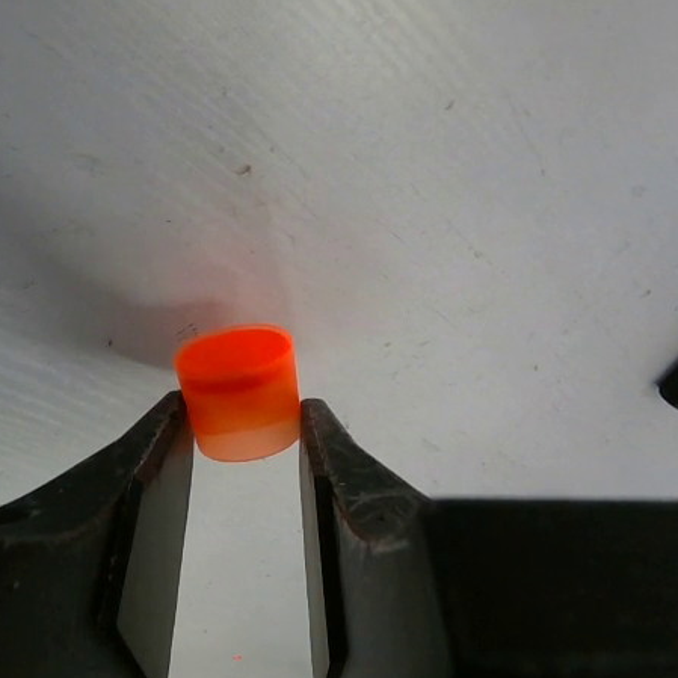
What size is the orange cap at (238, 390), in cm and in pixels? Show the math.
True span ≈ 3.1 cm
Edges: (230, 328), (247, 459)
Span in the image = sqrt((247 - 230)^2 + (459 - 328)^2) = 132 px
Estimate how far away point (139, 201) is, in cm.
12.6
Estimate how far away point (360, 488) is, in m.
0.09
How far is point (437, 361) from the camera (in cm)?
17.9
